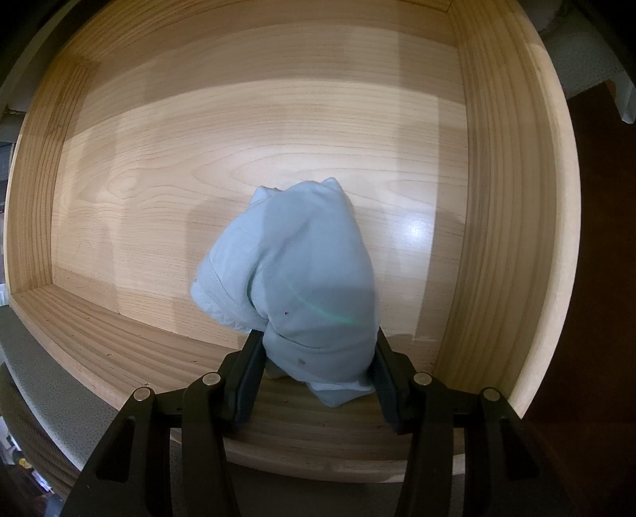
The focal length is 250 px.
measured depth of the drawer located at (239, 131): 11.6 cm.
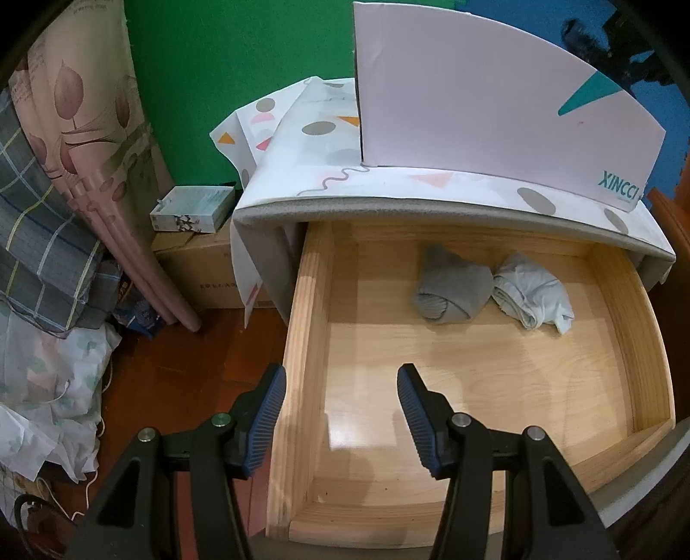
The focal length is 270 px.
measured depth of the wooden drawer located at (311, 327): 16.9 cm.
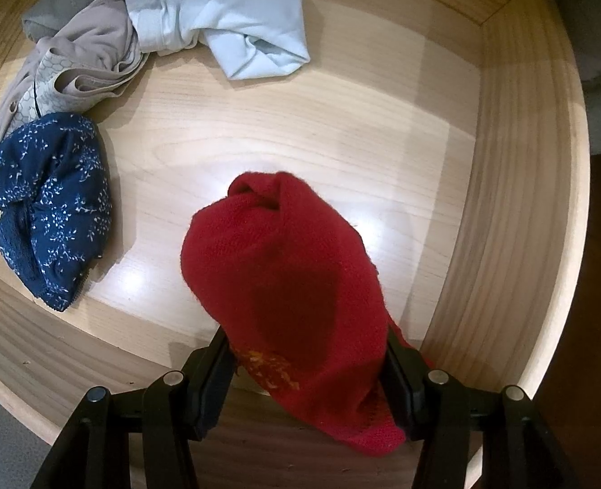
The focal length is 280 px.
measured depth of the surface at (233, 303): 8.7 cm.
